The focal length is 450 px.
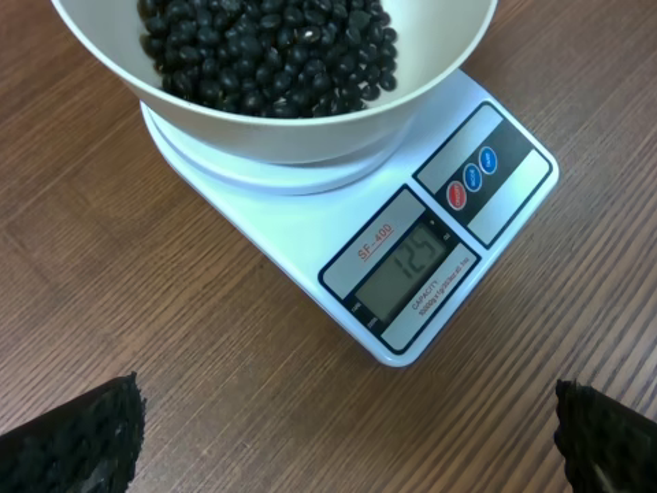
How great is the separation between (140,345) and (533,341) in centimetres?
20.2

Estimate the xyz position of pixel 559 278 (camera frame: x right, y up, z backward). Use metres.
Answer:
(0.131, -0.018, -0.244)

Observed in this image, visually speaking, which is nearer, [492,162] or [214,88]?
[214,88]

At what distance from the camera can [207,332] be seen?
0.23 metres

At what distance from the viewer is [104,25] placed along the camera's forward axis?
0.585 ft

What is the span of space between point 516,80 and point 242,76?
7.05 inches

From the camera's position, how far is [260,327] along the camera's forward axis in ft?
0.74

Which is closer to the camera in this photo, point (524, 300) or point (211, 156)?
point (211, 156)

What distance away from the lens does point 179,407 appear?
21.5 cm

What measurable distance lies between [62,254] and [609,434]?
24.2 centimetres

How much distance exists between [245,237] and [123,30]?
107mm

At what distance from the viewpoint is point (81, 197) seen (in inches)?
9.43

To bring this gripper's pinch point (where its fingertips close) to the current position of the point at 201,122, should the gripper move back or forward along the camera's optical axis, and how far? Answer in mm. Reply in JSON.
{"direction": "forward", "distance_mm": 52}

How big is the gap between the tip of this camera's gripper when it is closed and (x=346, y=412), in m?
0.13

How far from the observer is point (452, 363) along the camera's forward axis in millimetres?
227

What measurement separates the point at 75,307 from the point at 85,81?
127 millimetres

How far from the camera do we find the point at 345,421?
0.712ft

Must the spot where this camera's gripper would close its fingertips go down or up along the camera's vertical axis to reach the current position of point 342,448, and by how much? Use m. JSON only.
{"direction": "down", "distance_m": 0.064}

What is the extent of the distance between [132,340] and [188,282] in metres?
0.04

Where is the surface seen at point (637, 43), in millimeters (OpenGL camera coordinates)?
(216, 143, -294)

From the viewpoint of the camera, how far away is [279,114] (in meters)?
0.20

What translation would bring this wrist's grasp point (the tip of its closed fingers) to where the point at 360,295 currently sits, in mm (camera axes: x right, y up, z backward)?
(10, 11, -118)

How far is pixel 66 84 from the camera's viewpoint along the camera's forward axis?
257 millimetres

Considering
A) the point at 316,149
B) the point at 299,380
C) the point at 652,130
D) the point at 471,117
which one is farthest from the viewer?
the point at 652,130

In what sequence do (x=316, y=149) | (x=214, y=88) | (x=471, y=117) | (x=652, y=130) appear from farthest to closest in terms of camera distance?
(x=652, y=130)
(x=471, y=117)
(x=214, y=88)
(x=316, y=149)

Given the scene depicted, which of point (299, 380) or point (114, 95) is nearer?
point (299, 380)

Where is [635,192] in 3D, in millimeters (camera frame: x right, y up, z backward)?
(192, 34, -262)
